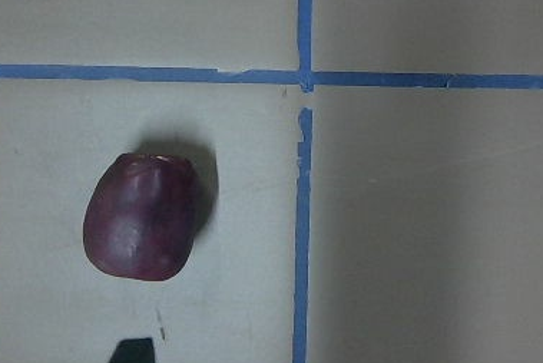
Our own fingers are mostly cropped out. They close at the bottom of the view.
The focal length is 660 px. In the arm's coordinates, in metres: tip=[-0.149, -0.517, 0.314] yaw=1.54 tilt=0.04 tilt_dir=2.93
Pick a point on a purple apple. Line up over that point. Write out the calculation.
Purple apple: at (142, 214)
Going straight down, the gripper lands at: (321, 156)
Gap right in the picture ≈ -0.117 m
Gap up in the picture ≈ -0.027 m
Picture right, in the arm's axes = (cos(yaw), sin(yaw)) = (cos(1.54), sin(1.54)) = (0.031, 1.000)
Picture up, in the arm's axes = (-sin(yaw), cos(yaw)) = (-1.000, 0.031)
Move = gap right × picture right + gap up × picture up = -0.117 × (0.031, 1.000) + (-0.027) × (-1.000, 0.031) = (0.023, -0.118) m
Target = tip + move = (-0.149, -0.517) + (0.023, -0.118) = (-0.126, -0.635) m
Length of the move = √(0.023² + (-0.118)²) = 0.120 m
Lined up to begin with (within 0.02 m)? 0.120 ≥ 0.02, so no
